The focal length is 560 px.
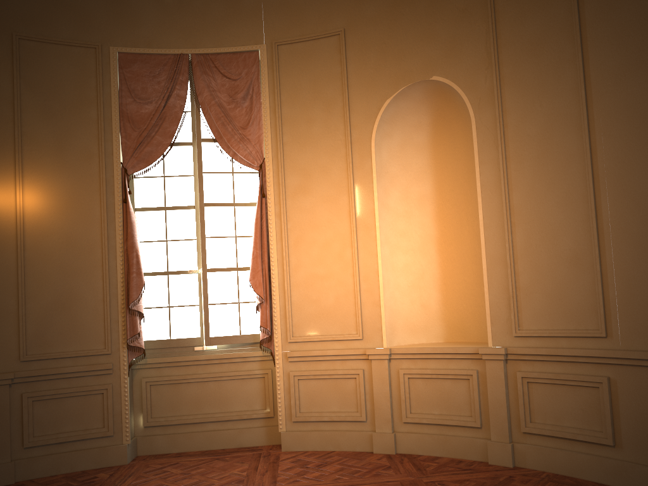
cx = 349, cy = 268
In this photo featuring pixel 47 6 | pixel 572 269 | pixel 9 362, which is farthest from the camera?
pixel 47 6

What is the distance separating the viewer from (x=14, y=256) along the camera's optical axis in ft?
15.5

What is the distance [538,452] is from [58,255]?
4230 millimetres

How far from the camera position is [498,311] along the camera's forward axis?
170 inches

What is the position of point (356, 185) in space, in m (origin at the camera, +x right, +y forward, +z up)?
(0.06, 5.01, 0.75)

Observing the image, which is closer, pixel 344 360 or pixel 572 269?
pixel 572 269

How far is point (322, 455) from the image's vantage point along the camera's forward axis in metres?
4.83

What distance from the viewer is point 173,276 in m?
5.34

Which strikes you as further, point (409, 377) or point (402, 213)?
point (402, 213)

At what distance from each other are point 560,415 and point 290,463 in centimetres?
217

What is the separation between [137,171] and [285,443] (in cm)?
282

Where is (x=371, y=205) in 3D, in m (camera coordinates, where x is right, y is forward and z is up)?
(0.19, 4.95, 0.56)

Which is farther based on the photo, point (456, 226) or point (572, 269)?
point (456, 226)

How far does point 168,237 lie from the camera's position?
5.36 meters

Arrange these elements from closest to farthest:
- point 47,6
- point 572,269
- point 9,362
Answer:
point 572,269, point 9,362, point 47,6

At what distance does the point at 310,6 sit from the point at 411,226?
7.40ft

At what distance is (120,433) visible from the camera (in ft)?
16.2

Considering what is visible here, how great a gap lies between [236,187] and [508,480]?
3.48 metres

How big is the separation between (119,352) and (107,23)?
9.90 feet

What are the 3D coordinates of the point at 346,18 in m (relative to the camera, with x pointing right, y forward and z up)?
(-0.03, 5.11, 2.28)

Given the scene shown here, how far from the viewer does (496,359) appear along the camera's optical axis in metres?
4.27

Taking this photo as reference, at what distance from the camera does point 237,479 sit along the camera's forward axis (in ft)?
14.1

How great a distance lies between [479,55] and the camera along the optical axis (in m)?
4.46
